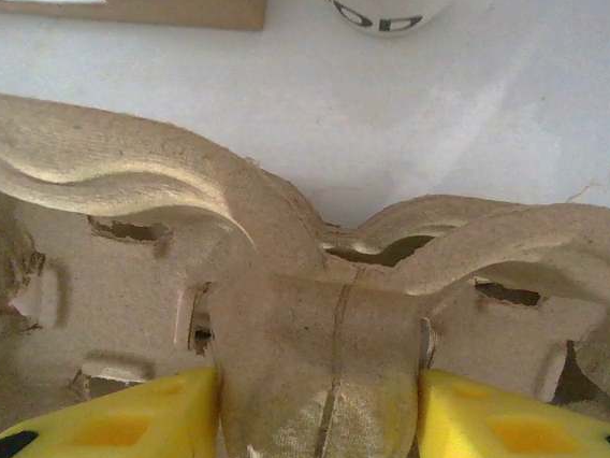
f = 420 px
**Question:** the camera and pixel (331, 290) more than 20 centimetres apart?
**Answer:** No

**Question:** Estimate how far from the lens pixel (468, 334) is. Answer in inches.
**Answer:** Around 4.2 inches

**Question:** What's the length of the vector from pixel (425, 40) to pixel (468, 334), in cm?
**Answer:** Around 14.8 centimetres

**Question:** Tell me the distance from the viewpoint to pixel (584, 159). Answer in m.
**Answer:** Around 0.192 metres

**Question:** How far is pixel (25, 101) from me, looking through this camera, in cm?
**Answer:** Around 7.2 centimetres

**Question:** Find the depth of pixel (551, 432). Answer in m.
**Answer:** Around 0.066 metres

